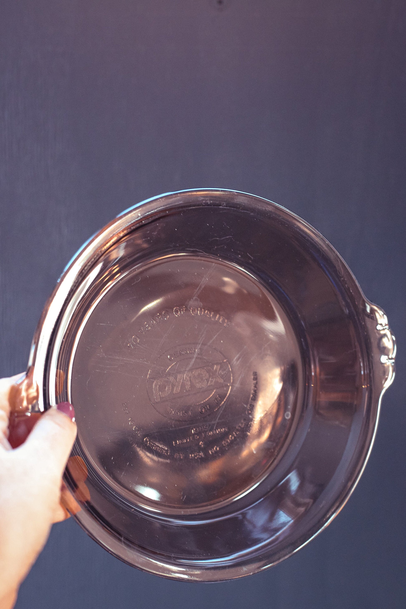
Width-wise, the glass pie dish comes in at 9 inches.
